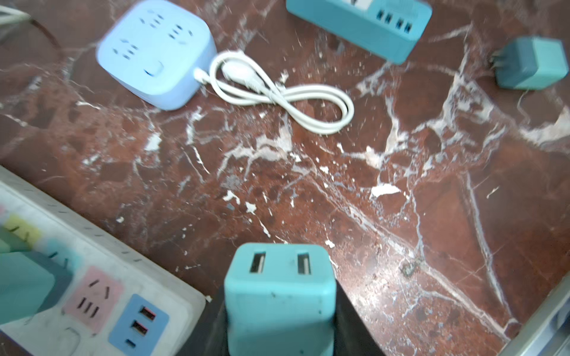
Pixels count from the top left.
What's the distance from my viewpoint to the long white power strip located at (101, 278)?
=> 6.1 inches
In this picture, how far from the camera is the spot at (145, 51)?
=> 8.0 inches
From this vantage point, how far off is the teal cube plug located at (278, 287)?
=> 2.8 inches
